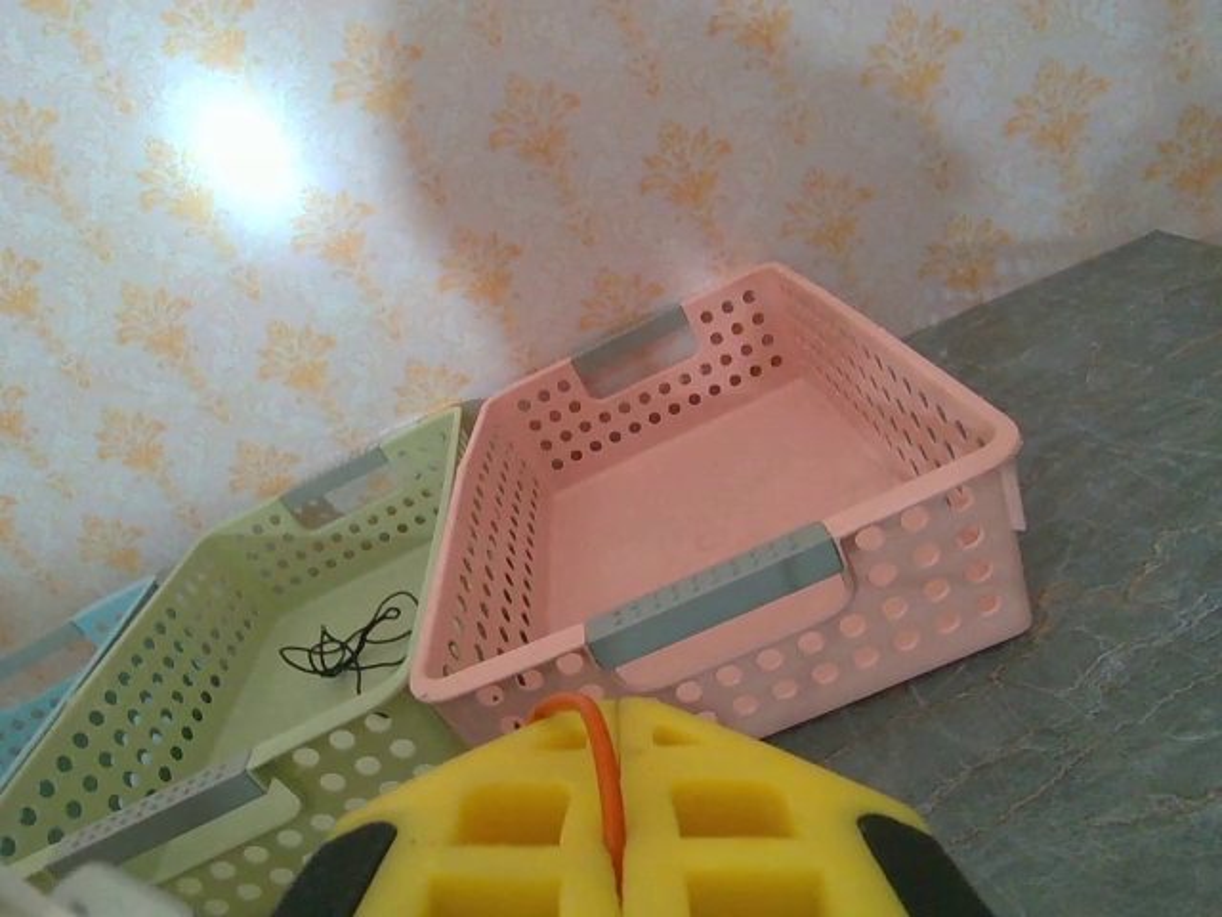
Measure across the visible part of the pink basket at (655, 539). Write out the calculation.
Actual span ≈ 20.7 cm
Opposite edges: (421, 639), (991, 409)
Apparent span = √((991 − 421)² + (639 − 409)²) = 615 px
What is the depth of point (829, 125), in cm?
44.3
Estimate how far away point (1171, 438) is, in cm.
30.8
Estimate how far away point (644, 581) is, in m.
0.383
